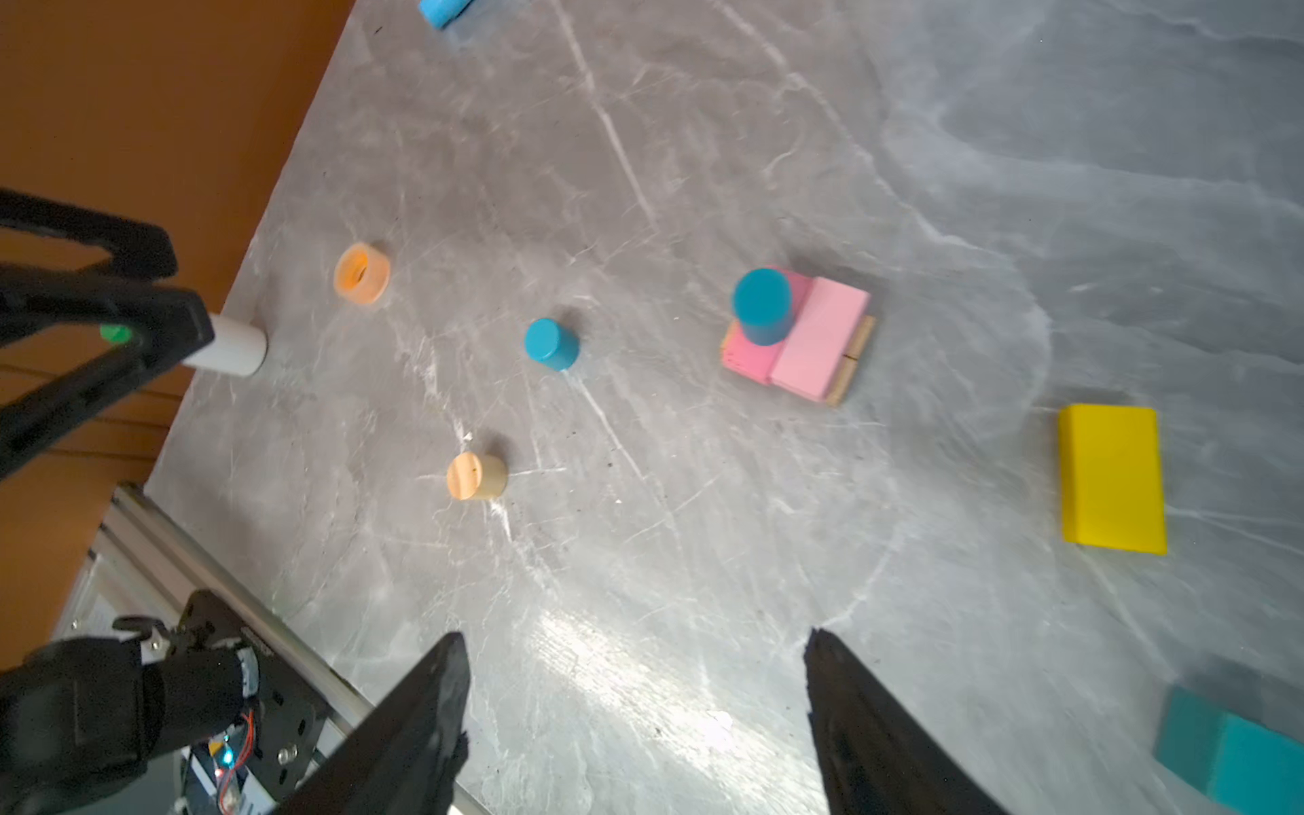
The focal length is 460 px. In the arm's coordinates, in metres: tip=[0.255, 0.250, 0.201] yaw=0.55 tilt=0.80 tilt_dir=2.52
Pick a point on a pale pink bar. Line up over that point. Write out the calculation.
Pale pink bar: at (830, 315)
Spot straight below the gripper: (754, 567)
Offset right in the picture: about 0.054 m
Offset up in the picture: about 0.126 m
Picture right, in the arm's axes = (cos(yaw), sin(yaw)) = (cos(0.55), sin(0.55)) = (0.853, 0.523)
Picture up, in the arm's axes = (-sin(yaw), cos(yaw)) = (-0.523, 0.853)
Move = offset right * picture right + offset up * picture up = 0.054 * (0.853, 0.523) + 0.126 * (-0.523, 0.853) = (-0.020, 0.136) m
Target = tip + move = (0.255, 0.250) + (-0.020, 0.136) = (0.235, 0.386) m
Distance to move = sqrt((-0.020)^2 + 0.136^2) = 0.137 m
Lined up to begin with (within 0.02 m)? 0.137 >= 0.02, so no
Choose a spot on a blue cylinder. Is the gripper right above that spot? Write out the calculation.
Blue cylinder: at (550, 343)
Spot straight below the gripper: (754, 567)
Offset right in the picture: about -0.123 m
Offset up in the picture: about 0.135 m
Picture right, in the arm's axes = (cos(yaw), sin(yaw)) = (cos(0.55), sin(0.55)) = (0.853, 0.523)
Picture up, in the arm's axes = (-sin(yaw), cos(yaw)) = (-0.523, 0.853)
Move = offset right * picture right + offset up * picture up = -0.123 * (0.853, 0.523) + 0.135 * (-0.523, 0.853) = (-0.176, 0.051) m
Target = tip + move = (0.255, 0.250) + (-0.176, 0.051) = (0.079, 0.301) m
Distance to move = sqrt((-0.176)^2 + 0.051^2) = 0.183 m
Lined up (within 0.02 m)? 0.183 >= 0.02, so no
